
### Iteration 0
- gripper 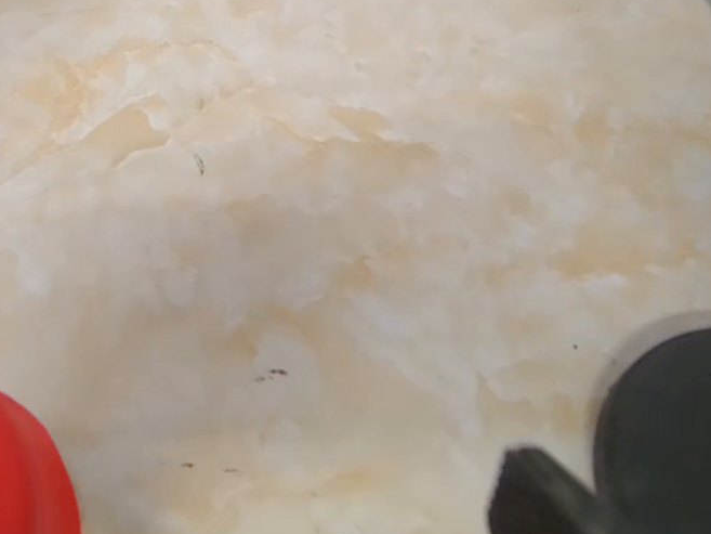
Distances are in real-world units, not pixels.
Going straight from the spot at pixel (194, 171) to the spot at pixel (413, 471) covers 14.2 cm.
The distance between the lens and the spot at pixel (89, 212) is 31.5 cm.

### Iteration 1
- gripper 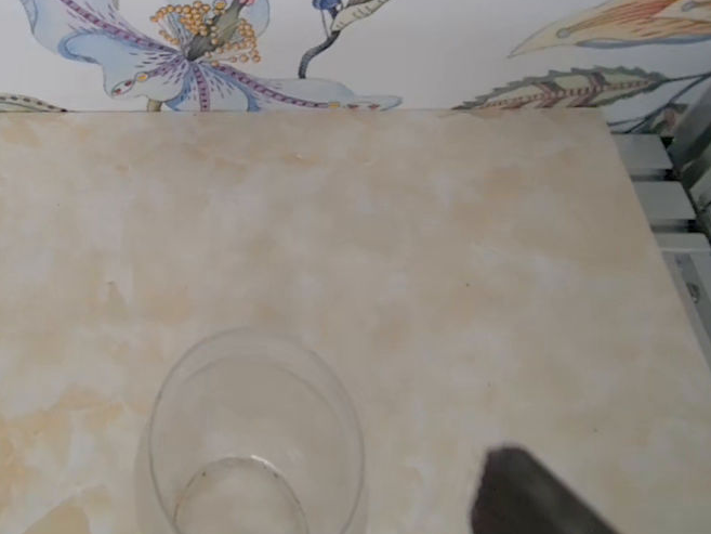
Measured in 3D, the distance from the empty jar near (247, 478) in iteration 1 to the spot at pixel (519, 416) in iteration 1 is 12.3 cm.
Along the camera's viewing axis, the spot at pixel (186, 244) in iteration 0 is 31.5 cm out.
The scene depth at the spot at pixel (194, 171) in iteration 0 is 33.1 cm.
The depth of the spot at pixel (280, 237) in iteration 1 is 38.9 cm.
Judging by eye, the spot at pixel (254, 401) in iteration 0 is 29.1 cm from the camera.
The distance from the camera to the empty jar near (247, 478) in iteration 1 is 33.7 cm.
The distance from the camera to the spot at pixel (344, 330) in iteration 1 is 37.4 cm.
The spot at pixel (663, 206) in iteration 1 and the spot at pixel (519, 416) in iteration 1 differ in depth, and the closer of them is the spot at pixel (519, 416) in iteration 1.
